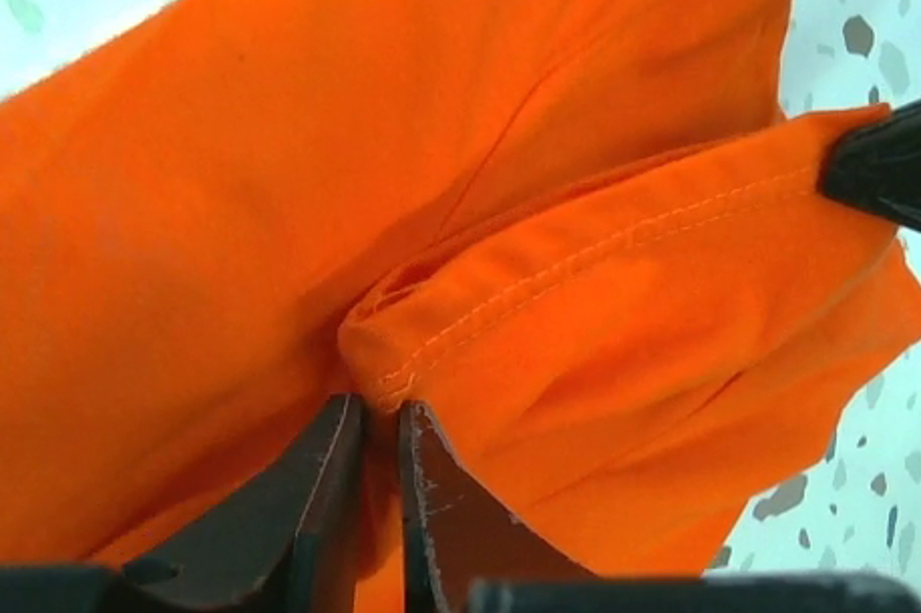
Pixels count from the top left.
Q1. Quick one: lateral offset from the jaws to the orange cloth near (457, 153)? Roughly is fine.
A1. 16mm to the right

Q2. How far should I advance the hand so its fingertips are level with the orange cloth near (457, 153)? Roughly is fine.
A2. 55mm

